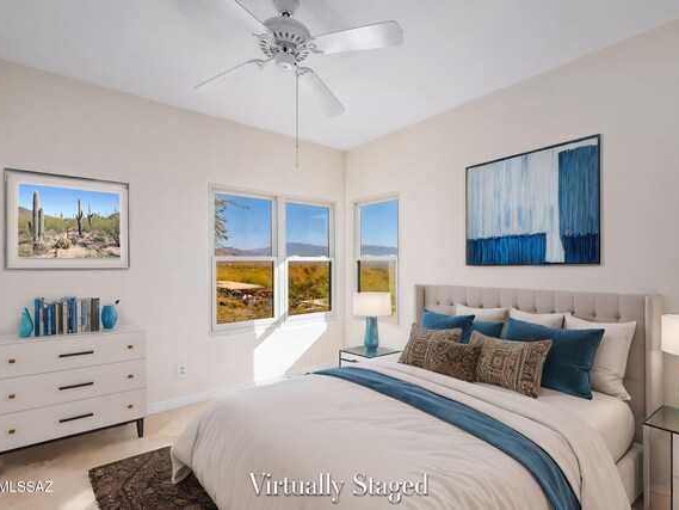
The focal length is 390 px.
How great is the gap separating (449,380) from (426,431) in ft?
2.18

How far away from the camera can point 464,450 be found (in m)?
1.56

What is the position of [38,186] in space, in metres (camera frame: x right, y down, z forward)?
(-2.25, -0.51, 2.85)

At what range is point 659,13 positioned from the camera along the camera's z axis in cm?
226

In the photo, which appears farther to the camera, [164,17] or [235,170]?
[235,170]

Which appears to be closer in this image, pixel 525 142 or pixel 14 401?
pixel 14 401

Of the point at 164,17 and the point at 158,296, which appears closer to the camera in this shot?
the point at 164,17

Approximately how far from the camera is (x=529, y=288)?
9.89 feet

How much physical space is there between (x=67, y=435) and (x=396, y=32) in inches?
125

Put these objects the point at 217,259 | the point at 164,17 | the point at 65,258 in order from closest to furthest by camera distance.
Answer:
the point at 164,17
the point at 65,258
the point at 217,259

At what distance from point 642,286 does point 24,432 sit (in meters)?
3.98

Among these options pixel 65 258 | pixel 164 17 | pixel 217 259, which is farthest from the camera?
pixel 217 259

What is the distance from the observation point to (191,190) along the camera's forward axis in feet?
11.8

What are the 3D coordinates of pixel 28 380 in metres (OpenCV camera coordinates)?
(-2.01, 0.81, 2.46)

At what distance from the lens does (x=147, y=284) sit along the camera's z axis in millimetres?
3340

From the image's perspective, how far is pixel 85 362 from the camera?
2671 millimetres

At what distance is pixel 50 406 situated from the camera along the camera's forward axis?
2535mm

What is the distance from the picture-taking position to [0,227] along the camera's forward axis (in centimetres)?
270

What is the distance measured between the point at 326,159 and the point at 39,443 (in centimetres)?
368

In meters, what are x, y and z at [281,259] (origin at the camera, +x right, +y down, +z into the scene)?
(-0.66, 0.05, 4.32)

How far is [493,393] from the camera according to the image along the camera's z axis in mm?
2097

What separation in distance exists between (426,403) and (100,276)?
269 centimetres

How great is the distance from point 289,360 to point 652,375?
3.16 m
